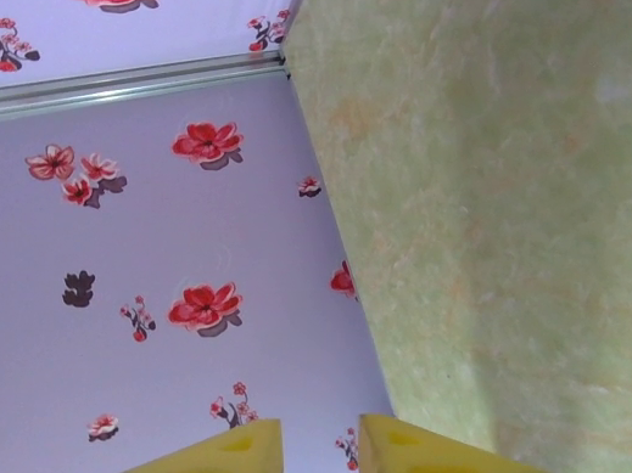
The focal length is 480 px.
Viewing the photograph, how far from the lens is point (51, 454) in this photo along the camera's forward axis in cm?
66.7

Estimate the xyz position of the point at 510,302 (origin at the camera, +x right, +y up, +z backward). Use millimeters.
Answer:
(176, -59, -427)

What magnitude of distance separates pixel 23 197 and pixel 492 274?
2.202ft

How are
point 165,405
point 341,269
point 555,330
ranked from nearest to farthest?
1. point 555,330
2. point 165,405
3. point 341,269

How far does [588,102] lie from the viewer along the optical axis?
31.1 centimetres

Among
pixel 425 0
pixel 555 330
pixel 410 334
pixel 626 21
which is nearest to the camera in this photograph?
pixel 626 21

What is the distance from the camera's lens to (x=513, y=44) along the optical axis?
1.165ft

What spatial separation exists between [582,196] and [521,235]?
70 millimetres

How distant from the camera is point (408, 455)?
72 mm

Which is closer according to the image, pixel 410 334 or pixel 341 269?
pixel 410 334

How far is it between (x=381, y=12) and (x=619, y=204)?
31.1cm

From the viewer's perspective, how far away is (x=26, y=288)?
2.271ft

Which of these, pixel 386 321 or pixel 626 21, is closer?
pixel 626 21

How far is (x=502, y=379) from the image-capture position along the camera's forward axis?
46.3 centimetres

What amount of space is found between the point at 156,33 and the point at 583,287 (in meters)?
0.640

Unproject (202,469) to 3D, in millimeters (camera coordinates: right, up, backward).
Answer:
(-17, -35, -70)

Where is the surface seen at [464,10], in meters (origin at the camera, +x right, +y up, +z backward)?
(0.121, 0.184, -0.392)

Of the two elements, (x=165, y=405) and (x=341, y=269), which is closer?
(x=165, y=405)

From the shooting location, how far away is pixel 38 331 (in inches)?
27.07

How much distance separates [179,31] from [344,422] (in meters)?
0.674

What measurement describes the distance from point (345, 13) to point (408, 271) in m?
0.316

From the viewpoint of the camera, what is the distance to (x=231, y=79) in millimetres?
834

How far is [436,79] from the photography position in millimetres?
444
